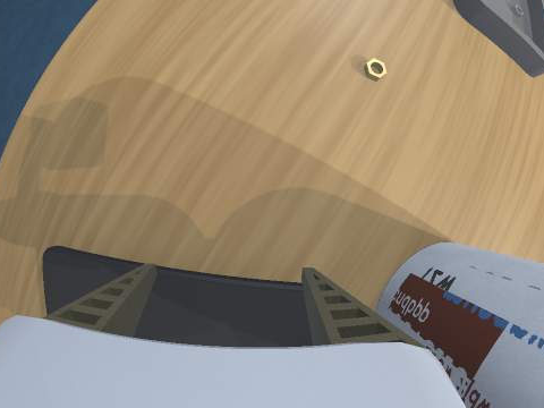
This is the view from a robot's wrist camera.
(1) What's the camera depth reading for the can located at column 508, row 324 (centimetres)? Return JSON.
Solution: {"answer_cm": 4.8}
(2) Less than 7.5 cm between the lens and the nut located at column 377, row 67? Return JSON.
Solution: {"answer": false}
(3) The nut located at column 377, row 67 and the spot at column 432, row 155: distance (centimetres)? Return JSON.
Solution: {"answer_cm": 5.2}
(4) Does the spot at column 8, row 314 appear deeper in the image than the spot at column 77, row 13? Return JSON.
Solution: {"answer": false}
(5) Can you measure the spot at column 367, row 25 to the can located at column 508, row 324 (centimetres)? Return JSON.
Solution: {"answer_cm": 14.6}
